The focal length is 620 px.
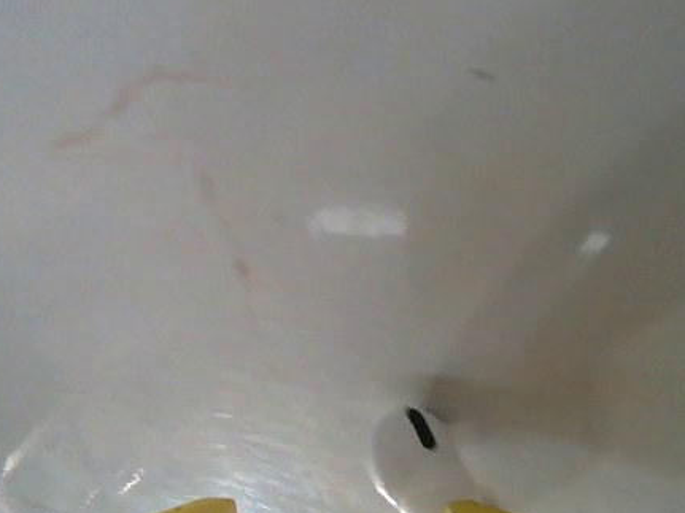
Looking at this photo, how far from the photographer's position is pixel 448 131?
0.080 metres

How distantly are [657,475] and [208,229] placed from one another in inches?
3.25

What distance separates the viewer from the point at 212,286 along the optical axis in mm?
118

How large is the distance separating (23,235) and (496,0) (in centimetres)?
11.7

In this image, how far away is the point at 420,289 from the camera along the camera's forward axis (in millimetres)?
95

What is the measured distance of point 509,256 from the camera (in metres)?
0.085

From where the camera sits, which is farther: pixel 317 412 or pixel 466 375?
pixel 317 412

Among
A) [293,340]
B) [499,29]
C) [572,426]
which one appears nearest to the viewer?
[499,29]

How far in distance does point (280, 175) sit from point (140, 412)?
3.62 inches

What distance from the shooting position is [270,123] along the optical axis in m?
0.093

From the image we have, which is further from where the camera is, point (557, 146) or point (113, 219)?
point (113, 219)

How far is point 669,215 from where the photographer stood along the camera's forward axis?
7.3 cm

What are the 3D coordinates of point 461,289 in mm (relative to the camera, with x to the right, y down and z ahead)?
(17, 5, 92)

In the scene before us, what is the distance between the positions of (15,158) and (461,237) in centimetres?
9.4

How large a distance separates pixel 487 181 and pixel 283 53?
3.2 cm

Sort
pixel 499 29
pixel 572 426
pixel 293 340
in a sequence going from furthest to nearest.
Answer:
pixel 293 340
pixel 572 426
pixel 499 29

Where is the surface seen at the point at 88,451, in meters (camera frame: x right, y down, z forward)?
(-0.080, 0.061, 0.190)

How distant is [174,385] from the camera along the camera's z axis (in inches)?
5.65

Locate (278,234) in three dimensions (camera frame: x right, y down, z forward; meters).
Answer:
(-0.011, -0.004, 0.103)

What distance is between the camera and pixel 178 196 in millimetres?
110

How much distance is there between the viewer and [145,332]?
138 millimetres

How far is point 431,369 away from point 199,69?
5.9 cm

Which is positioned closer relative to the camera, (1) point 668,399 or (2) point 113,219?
(1) point 668,399
